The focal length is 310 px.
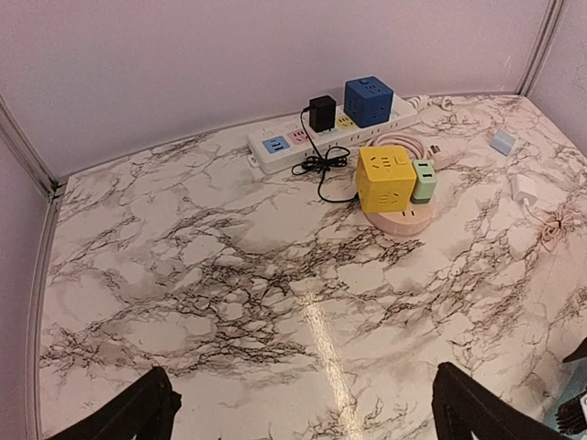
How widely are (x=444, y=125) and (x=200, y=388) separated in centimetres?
59.3

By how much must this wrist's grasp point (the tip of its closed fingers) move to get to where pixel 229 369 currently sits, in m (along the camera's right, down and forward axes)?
(-0.076, 0.101, 0.210)

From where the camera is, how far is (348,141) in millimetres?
484

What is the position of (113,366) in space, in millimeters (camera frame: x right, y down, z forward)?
(-221, 166, 298)

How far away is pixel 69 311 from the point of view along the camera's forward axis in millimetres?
335

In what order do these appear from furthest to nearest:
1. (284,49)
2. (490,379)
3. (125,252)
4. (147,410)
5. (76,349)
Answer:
1. (284,49)
2. (125,252)
3. (76,349)
4. (490,379)
5. (147,410)

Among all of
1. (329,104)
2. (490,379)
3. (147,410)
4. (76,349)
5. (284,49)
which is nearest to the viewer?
(147,410)

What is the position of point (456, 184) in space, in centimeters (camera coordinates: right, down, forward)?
(24.9, -6.6, 44.8)

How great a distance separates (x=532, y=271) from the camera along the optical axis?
1.165 ft

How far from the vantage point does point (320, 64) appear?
1.680ft

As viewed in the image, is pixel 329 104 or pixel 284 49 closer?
pixel 329 104

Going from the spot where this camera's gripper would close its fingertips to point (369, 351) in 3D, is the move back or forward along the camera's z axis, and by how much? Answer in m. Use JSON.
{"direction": "forward", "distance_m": 0.219}

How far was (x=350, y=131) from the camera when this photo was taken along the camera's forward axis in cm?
47.9

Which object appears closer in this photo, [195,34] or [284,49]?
[195,34]

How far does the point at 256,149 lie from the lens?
0.46 metres

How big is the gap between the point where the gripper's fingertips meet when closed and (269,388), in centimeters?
23.2

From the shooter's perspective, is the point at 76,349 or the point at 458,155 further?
the point at 458,155

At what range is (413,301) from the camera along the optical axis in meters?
0.34

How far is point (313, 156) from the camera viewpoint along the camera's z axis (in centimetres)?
46.5

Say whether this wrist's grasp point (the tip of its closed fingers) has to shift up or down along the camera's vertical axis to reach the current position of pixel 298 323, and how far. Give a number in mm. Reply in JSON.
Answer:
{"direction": "down", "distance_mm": 54}

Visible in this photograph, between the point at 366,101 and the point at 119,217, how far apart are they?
0.42 m

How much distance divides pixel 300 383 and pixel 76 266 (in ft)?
1.17

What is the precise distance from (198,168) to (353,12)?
37.7 cm

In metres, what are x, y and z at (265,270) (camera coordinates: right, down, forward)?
(-0.041, 0.054, 0.372)

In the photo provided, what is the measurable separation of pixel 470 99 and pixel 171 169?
0.65 meters

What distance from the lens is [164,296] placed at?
352 mm

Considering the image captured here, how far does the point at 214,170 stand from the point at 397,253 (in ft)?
0.99
